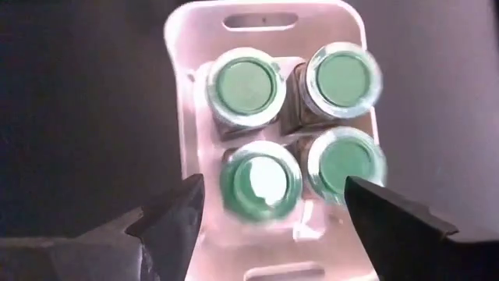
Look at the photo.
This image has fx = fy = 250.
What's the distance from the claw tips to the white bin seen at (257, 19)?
The white bin seen at (257, 19) is 13.0 cm away.
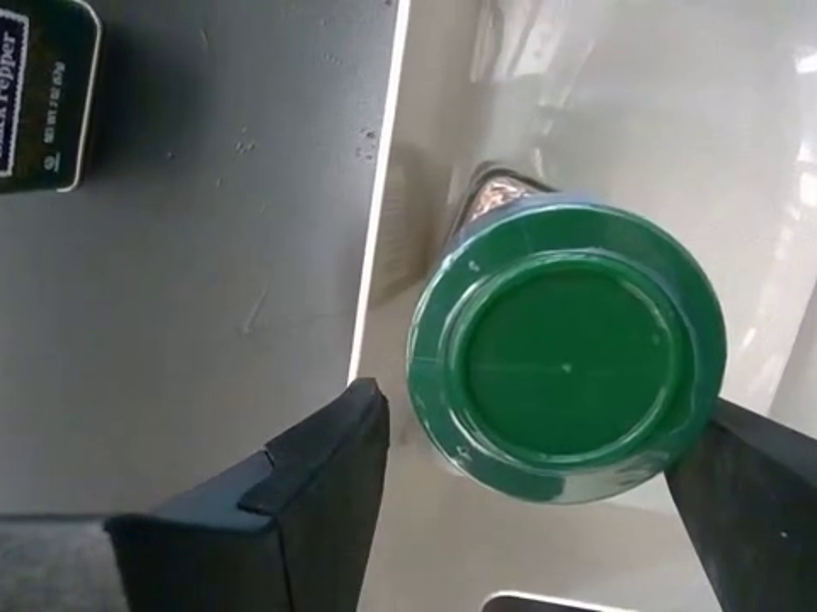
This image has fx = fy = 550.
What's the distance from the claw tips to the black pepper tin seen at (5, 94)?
The black pepper tin seen at (5, 94) is 15.6 cm away.
